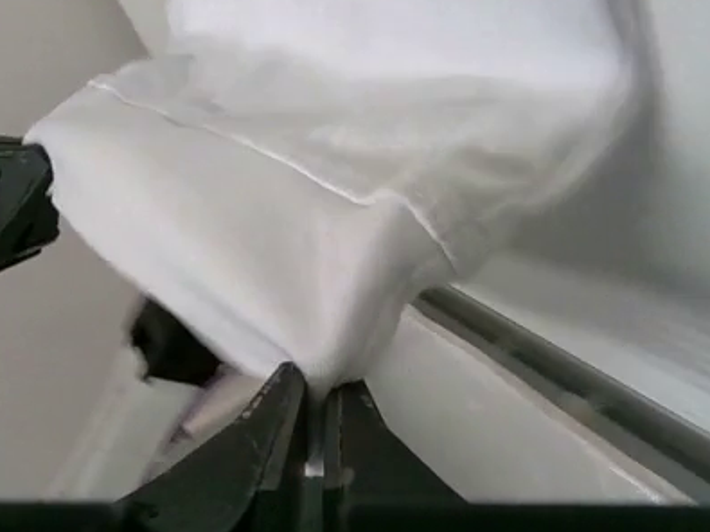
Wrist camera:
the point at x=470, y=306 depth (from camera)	30.1 cm.
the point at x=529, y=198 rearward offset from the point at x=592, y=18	2.8 cm.
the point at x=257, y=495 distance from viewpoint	7.8 cm.
